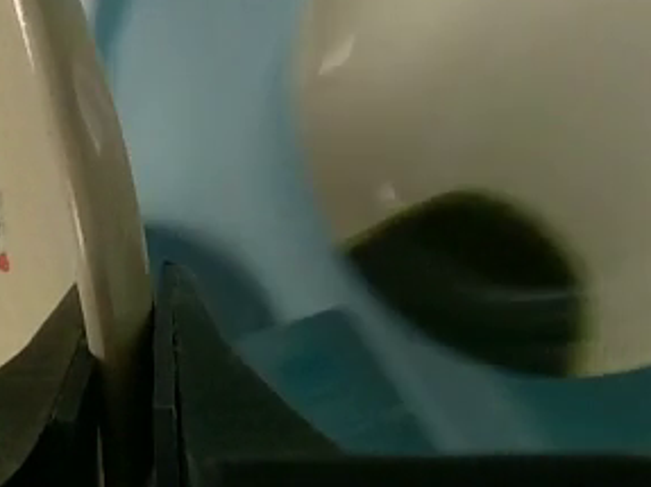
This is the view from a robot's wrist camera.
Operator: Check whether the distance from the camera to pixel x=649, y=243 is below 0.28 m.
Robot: yep
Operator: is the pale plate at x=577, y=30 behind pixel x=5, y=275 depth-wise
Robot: yep
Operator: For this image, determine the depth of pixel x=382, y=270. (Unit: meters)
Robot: 0.262
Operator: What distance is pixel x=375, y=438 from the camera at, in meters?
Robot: 0.260
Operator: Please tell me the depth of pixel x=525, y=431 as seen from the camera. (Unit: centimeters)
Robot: 27.5
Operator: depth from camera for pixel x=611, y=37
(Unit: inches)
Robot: 8.6
